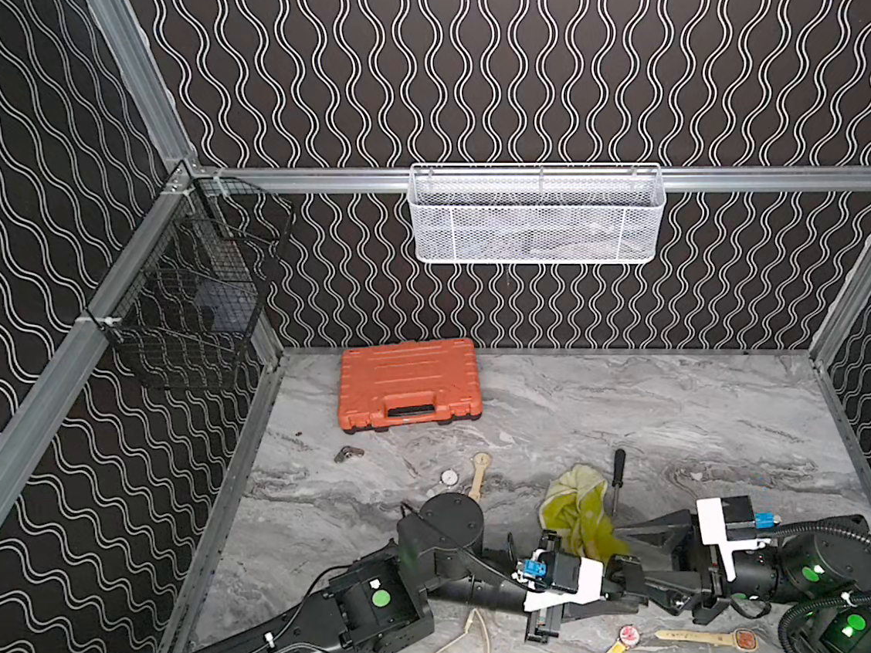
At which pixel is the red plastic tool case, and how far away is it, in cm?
(435, 382), 111.7 cm
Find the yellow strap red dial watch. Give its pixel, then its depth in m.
(628, 636), 0.857 m
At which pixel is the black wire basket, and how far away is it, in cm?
(185, 307), 96.3 cm
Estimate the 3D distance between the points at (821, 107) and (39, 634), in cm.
126.9
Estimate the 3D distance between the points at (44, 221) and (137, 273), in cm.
12.2
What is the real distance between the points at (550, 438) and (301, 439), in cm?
47.4
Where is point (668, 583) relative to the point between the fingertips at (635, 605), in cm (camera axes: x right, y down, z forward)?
2.8, -2.5, -1.4
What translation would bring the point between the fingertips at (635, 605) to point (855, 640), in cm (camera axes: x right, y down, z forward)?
20.0, 2.6, -1.9
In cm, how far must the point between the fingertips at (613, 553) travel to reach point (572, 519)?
38.3
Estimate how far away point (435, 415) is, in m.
1.074
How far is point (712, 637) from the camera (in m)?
0.859
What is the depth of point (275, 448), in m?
1.075
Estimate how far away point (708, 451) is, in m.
1.074
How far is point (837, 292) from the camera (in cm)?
115.3
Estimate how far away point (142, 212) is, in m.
0.857
